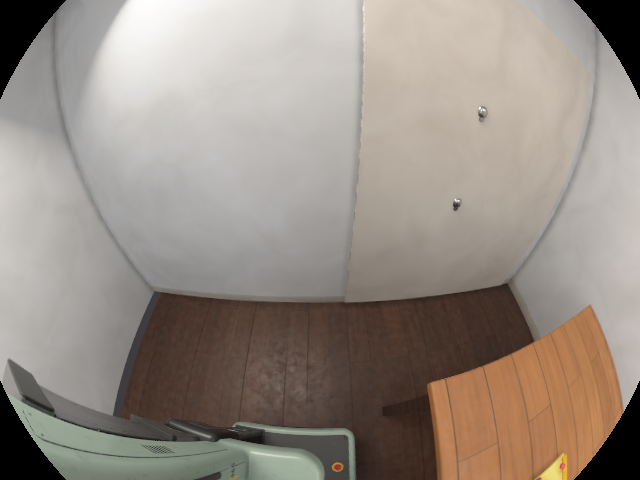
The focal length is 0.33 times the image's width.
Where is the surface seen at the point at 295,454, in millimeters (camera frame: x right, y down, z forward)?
(-51, 446, 272)

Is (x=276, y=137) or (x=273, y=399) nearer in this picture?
(x=276, y=137)

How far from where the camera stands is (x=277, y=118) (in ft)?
2.181

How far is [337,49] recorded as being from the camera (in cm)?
49.3

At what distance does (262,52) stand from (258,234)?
0.822 m

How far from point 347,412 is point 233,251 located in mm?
1127

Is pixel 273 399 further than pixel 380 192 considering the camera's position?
Yes

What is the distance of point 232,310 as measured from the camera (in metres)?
1.405

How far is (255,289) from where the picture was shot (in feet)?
4.488

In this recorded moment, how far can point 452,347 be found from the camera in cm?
111.7

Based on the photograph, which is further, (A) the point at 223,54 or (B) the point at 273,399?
(B) the point at 273,399

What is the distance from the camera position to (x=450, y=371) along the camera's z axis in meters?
0.994

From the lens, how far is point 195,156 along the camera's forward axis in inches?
29.14

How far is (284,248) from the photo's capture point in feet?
3.619

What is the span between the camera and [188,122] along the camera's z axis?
63.6 cm

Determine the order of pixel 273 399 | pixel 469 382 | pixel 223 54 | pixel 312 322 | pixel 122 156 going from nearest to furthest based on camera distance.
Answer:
1. pixel 469 382
2. pixel 223 54
3. pixel 122 156
4. pixel 273 399
5. pixel 312 322

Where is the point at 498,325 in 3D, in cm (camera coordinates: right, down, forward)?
(143.3, 68.6, 116.1)

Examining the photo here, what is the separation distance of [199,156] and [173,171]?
175 millimetres

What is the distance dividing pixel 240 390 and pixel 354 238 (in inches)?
44.07

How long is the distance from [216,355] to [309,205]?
114.0 cm

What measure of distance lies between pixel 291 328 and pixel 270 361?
270 mm

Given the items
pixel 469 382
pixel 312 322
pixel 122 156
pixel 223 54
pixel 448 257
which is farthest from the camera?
pixel 312 322

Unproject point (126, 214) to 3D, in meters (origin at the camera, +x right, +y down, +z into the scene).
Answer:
(-1.210, -0.159, 0.916)
